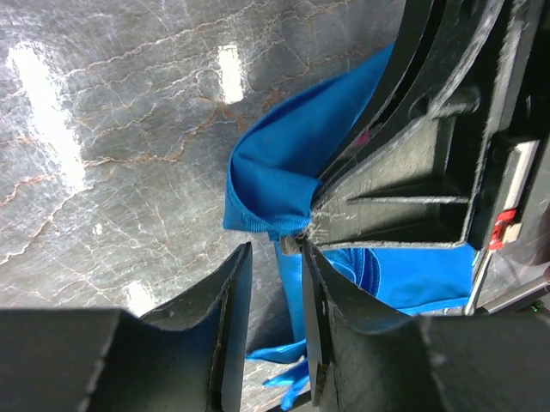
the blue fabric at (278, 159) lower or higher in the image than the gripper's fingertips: higher
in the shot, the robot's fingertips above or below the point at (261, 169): below
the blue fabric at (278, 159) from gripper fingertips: 4.1 centimeters
